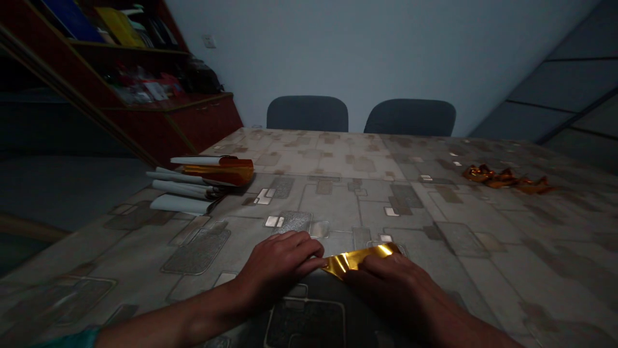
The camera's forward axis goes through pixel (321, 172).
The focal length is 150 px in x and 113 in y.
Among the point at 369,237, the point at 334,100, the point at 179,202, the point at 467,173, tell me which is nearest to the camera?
the point at 369,237

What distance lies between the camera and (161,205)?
31.4cm

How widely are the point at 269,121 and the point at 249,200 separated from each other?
59.1cm

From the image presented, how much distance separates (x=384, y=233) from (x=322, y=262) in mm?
130

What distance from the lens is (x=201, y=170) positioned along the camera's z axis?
1.234ft

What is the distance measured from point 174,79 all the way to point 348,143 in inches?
64.74

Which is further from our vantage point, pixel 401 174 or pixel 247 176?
pixel 401 174

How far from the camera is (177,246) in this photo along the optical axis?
250mm

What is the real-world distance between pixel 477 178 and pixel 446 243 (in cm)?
29.0

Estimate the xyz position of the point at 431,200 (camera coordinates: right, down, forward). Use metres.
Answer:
(0.256, 0.087, 0.353)

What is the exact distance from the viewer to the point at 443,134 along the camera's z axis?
70.4cm

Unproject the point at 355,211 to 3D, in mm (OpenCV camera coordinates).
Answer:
(71, 109, 318)

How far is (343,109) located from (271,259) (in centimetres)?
80.8

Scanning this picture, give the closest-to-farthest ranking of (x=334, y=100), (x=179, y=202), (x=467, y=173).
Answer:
(x=179, y=202), (x=467, y=173), (x=334, y=100)

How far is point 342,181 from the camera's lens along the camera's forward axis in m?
0.403

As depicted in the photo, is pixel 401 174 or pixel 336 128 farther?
pixel 336 128

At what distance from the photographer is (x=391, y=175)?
0.432 m

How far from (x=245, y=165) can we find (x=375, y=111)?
0.655 meters

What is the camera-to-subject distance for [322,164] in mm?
468

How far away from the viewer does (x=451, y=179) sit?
16.75 inches

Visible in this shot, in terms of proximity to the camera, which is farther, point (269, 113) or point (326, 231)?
point (269, 113)

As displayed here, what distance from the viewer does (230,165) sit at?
370 millimetres

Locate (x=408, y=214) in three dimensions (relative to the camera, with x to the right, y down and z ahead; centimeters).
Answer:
(18.4, 11.7, 31.9)
